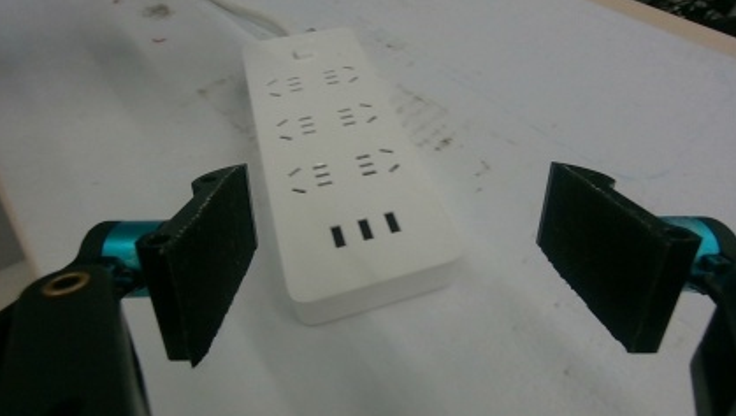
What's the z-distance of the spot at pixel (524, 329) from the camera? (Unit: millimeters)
Depth: 191 millimeters.
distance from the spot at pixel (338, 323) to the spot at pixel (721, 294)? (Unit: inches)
Best guess: 6.1 inches.
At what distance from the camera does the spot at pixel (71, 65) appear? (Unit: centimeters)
About 32.1 centimeters from the camera.
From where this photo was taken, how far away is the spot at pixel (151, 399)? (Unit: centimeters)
Around 17.3 centimeters.
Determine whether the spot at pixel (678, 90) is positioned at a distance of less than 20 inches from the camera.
yes
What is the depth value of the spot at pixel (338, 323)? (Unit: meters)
0.193 meters or so.
